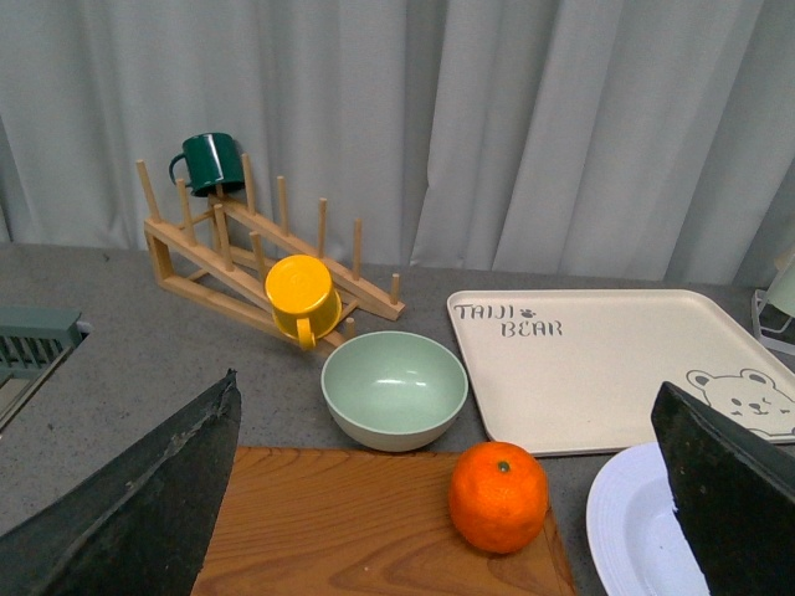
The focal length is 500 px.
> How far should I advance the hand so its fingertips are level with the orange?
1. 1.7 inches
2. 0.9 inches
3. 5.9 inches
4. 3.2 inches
3
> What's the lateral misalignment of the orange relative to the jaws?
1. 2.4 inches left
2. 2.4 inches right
2
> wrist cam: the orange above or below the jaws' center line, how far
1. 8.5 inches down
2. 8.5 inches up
1
